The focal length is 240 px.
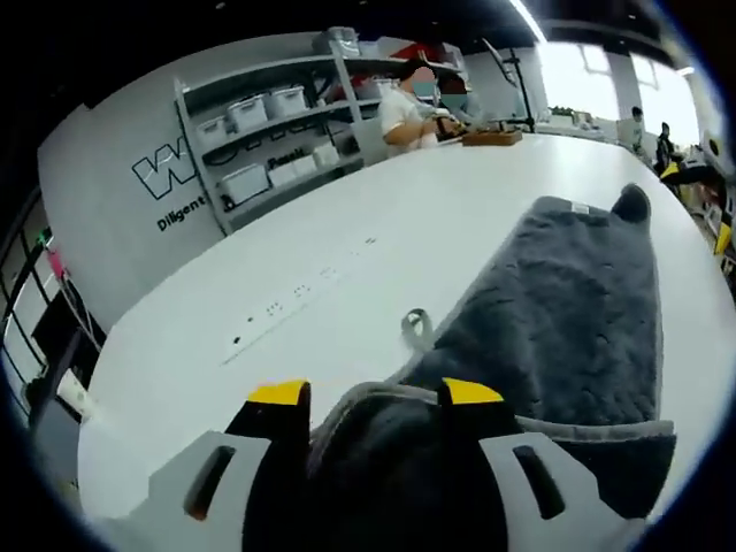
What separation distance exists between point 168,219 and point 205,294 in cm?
208.8

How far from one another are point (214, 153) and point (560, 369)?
262.8 centimetres

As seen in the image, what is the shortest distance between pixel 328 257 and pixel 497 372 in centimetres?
27.5

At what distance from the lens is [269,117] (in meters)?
1.660

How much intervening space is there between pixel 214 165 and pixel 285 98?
93.4 cm

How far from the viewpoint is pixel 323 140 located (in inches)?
99.34

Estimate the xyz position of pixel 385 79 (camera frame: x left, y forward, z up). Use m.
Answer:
(-0.153, 2.175, 2.296)

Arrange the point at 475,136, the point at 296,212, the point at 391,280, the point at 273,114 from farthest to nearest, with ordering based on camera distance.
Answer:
the point at 273,114 → the point at 475,136 → the point at 296,212 → the point at 391,280

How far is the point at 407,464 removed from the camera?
0.103m

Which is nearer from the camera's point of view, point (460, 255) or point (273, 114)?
point (460, 255)

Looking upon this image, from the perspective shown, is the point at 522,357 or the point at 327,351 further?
the point at 327,351

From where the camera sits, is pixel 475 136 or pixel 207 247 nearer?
pixel 475 136

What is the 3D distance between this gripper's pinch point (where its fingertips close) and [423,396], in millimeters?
41

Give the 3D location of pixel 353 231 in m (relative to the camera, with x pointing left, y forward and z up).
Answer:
(0.032, 0.403, 0.074)

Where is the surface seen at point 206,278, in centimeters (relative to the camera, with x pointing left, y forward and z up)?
(36.4, 44.6, -0.6)

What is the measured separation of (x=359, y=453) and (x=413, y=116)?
1437mm

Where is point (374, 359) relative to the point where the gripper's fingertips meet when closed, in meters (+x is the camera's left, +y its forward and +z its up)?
(-0.004, 0.057, -0.014)

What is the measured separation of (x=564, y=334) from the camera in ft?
0.443

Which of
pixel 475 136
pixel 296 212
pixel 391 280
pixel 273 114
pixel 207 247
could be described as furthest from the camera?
pixel 207 247

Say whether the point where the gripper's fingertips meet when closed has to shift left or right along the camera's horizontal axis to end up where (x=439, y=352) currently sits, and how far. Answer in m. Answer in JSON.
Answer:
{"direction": "right", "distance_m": 0.050}

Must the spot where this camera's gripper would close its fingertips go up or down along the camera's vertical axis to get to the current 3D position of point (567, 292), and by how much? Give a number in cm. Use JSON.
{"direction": "up", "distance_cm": 3.6}

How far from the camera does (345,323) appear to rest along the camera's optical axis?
8.82 inches

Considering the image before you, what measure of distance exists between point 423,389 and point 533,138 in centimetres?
143.3

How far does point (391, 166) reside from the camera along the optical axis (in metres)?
0.857

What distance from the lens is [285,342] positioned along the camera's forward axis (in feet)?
0.730

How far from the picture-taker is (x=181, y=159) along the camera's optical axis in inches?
60.89

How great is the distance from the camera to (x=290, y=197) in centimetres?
233.2
